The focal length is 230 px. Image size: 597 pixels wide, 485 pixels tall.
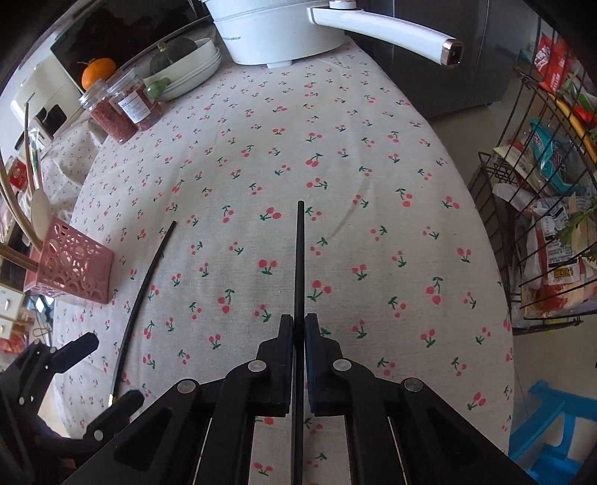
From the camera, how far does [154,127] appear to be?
11.20 inches

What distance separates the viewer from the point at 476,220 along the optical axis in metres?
0.15

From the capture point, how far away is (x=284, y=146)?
0.681ft

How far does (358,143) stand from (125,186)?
30.8 centimetres

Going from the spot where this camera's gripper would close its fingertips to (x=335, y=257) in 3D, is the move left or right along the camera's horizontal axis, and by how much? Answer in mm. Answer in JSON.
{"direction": "right", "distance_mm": 24}

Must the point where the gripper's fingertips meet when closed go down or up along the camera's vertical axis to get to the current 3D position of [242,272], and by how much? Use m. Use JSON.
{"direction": "up", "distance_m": 0.029}

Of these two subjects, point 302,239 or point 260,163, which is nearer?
point 302,239

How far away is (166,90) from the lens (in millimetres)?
263

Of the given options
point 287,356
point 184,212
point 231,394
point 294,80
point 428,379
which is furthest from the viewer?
point 294,80

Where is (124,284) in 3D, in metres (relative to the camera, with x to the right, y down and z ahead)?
(-0.187, 0.023, 0.191)

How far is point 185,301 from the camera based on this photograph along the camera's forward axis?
0.17 metres

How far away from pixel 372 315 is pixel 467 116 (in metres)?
0.89

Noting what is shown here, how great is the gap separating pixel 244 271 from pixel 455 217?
17.2 cm

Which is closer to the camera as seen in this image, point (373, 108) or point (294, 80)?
point (373, 108)

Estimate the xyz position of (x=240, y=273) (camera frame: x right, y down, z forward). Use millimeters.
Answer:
(-45, 8, 171)

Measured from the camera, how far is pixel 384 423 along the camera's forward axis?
5.0 centimetres

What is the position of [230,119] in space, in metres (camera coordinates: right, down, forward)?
(-0.089, -0.183, 0.243)

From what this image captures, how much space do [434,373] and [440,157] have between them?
186 millimetres

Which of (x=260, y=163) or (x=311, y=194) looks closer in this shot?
(x=311, y=194)

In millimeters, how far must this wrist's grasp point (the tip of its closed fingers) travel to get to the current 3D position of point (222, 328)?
66

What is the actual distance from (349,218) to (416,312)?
84 millimetres

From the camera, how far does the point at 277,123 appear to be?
0.22 metres

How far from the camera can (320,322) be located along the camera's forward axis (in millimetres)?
147

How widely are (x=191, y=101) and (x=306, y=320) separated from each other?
393mm

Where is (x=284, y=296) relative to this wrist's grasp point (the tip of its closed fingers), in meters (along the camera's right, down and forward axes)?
(-0.012, -0.013, 0.029)

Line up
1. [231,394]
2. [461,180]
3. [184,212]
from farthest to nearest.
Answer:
[184,212], [461,180], [231,394]

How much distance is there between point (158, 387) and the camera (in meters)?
0.15
